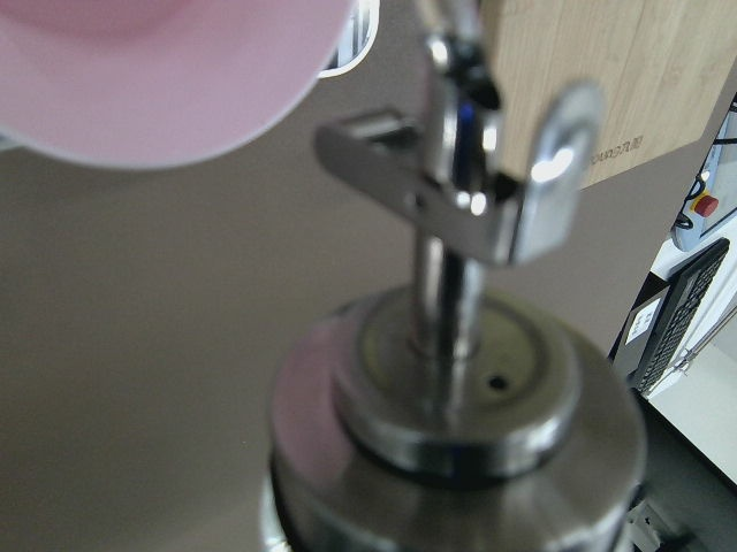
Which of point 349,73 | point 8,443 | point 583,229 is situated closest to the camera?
point 349,73

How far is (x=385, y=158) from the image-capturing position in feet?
0.373

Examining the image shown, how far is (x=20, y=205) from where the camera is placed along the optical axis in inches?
8.20

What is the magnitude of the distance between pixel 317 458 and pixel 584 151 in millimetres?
84

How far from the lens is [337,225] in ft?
0.998

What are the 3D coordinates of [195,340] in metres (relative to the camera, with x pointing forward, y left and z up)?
(0.300, 0.098, -0.038)

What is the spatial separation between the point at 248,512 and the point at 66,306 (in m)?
0.277

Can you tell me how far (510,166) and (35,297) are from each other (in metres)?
0.264

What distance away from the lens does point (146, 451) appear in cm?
33.4

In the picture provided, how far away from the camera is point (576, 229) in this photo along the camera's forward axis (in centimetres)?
45.1

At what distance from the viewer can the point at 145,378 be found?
0.297 m

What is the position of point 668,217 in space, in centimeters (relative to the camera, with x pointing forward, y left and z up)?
(53.4, -30.0, 5.7)

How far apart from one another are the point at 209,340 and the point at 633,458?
23.9cm

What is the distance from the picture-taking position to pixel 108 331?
10.45 inches

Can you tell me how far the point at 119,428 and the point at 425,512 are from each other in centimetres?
26.1

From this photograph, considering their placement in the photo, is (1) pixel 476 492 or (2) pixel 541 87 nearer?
(1) pixel 476 492

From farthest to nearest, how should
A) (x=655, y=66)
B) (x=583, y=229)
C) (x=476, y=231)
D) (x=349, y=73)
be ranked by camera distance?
(x=583, y=229) → (x=655, y=66) → (x=349, y=73) → (x=476, y=231)

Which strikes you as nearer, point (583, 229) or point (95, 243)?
point (95, 243)

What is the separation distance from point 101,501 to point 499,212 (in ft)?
1.142

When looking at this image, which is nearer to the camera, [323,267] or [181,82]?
[181,82]

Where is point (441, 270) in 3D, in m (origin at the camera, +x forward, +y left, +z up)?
(0.114, -0.015, 0.001)

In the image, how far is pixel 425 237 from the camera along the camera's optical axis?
11.3 centimetres

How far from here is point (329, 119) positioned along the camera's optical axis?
259 millimetres
